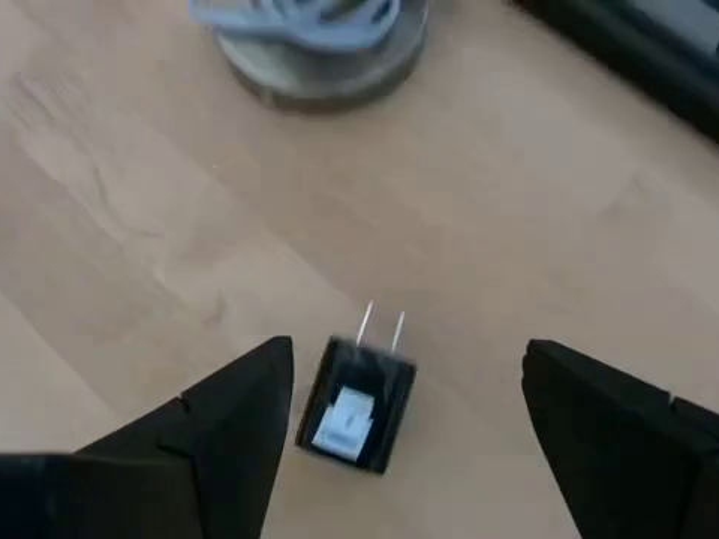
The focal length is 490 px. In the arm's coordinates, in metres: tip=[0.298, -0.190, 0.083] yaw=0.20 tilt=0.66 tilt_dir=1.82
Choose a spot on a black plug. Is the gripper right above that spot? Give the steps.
Black plug: at (357, 407)
Where the gripper would land: (399, 374)
Error right in the picture ~ -0.014 m
Error up in the picture ~ -0.010 m
Picture right, in the arm's axes = (cos(yaw), sin(yaw)) = (cos(0.20), sin(0.20)) = (0.980, 0.199)
Picture up, in the arm's axes = (-sin(yaw), cos(yaw)) = (-0.199, 0.980)
Move = error right * picture right + error up * picture up = -0.014 * (0.980, 0.199) + (-0.010) * (-0.199, 0.980) = (-0.012, -0.013) m
Goal = tip + move = (0.298, -0.190) + (-0.012, -0.013) = (0.286, -0.203) m
Length of the move = sqrt((-0.012)**2 + (-0.013)**2) = 0.018 m
Lined up (within 0.02 m)? 0.018 < 0.02, so yes
